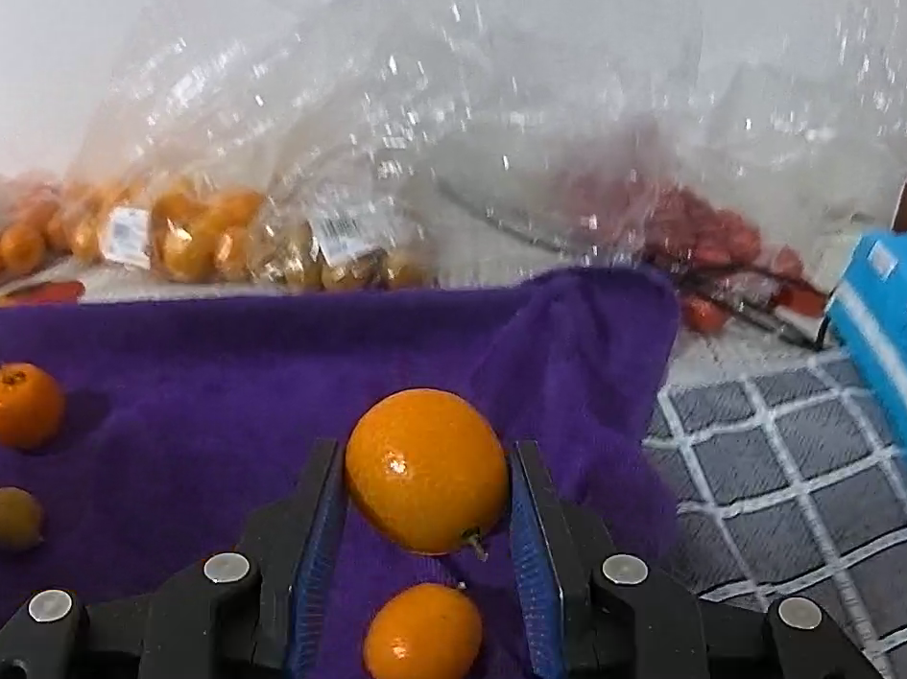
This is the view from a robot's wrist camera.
Query: Answer right or left: where is the large orange at (427,474) relative to the blue tissue pack in the photo?
Result: left
Query: The blue tissue pack won't move. To reach it, does the large orange at (427,474) go up or down in the image?
Result: up
Query: Is the large orange at (427,474) wider than 10 mm in width?
Result: yes
Query: Looking at the large orange at (427,474), would the blue tissue pack have to come closer to the camera or go farther from it to end up there?
Result: closer
